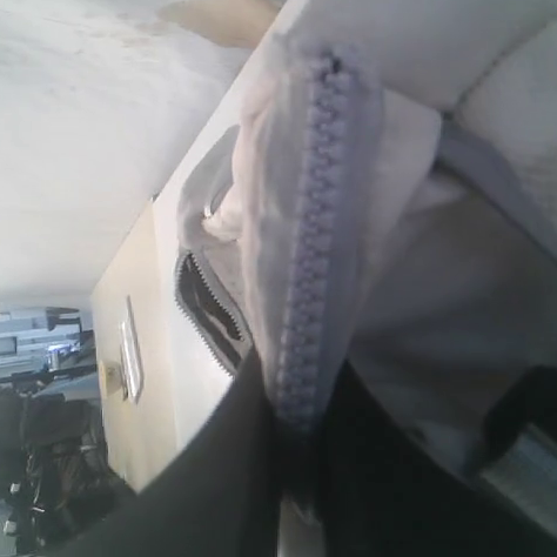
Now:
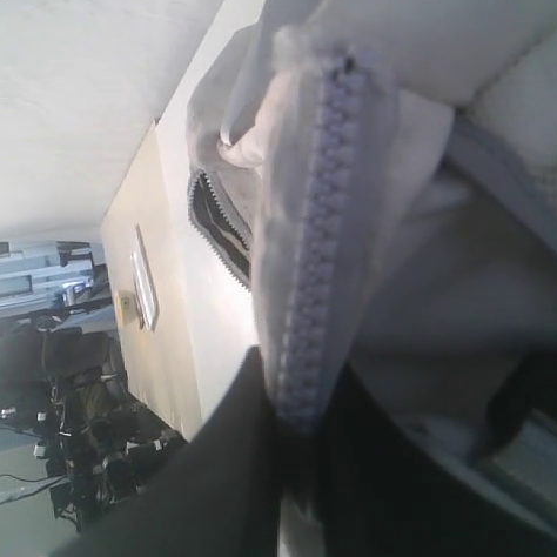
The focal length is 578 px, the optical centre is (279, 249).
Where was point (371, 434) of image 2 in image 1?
on the gripper
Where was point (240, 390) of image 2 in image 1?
on the gripper
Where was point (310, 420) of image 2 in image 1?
on the gripper
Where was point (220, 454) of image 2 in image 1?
on the gripper
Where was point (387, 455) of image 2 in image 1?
on the gripper
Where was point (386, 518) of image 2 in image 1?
on the gripper
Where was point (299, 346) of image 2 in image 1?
moved
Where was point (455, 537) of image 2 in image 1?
on the gripper
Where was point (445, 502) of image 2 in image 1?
on the gripper
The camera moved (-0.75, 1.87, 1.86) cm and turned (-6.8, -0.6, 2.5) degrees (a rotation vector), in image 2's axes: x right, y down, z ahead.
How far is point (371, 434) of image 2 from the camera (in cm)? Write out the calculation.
In image 1: it moves with the camera, so can't triangulate
Depth ≈ 8.3 cm
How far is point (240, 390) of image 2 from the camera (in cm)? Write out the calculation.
In image 1: it moves with the camera, so can't triangulate
Depth ≈ 9.8 cm
